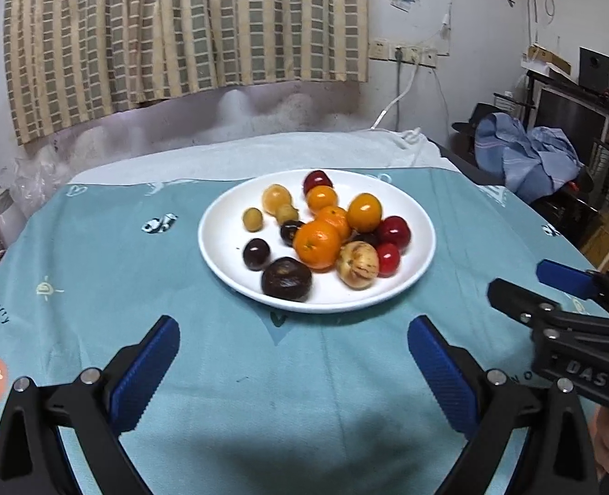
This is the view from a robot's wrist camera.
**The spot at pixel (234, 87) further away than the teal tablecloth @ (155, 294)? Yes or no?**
Yes

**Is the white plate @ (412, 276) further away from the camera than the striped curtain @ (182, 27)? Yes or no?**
No

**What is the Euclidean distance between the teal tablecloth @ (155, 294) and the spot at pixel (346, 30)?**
98.7 centimeters

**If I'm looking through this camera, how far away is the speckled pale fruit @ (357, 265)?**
24.2 centimeters

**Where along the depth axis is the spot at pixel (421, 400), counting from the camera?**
17.5 centimeters

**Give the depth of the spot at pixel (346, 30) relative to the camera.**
75.8 centimeters

